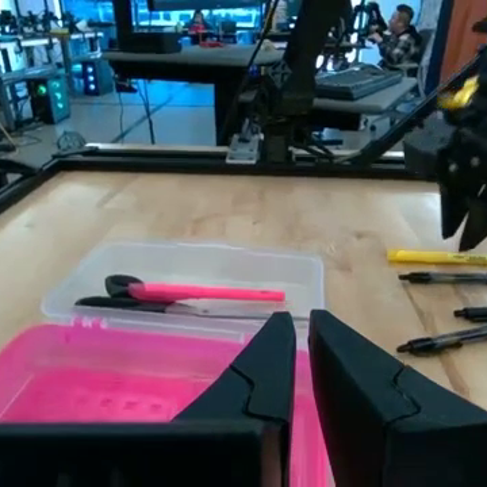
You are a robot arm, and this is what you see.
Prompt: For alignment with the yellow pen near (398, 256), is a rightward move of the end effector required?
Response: Yes

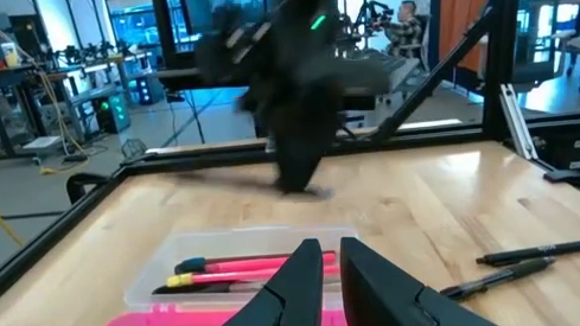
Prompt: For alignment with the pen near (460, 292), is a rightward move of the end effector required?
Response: Yes

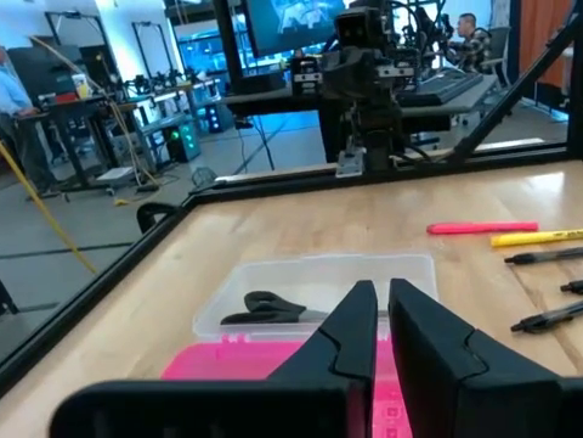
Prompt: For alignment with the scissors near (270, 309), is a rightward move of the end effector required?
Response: No

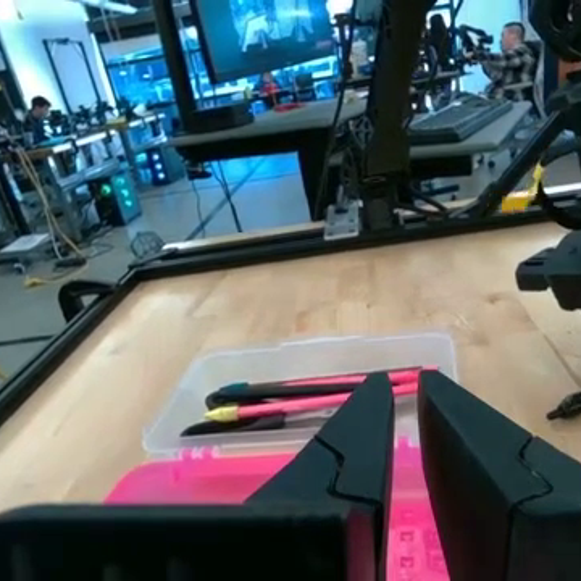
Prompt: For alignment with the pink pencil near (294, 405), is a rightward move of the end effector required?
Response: No

